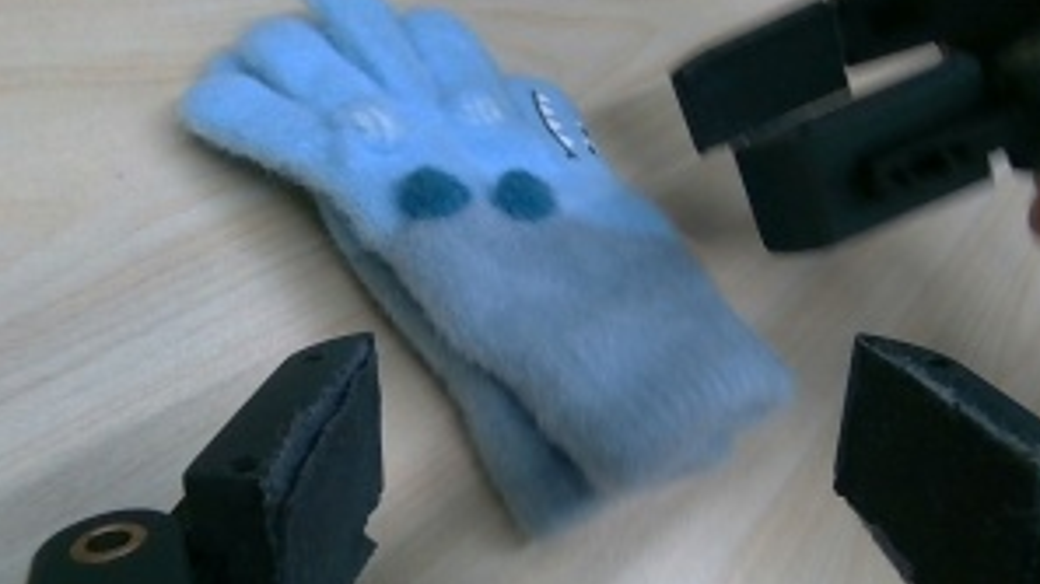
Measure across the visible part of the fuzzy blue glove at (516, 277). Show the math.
True span ≈ 12.5 cm
Endpoints: (300, 17), (680, 475)
Apparent span = sqrt((680 - 300)^2 + (475 - 17)^2) = 595 px
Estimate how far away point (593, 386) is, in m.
0.135
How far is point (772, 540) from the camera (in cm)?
16.9
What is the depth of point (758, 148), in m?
0.125
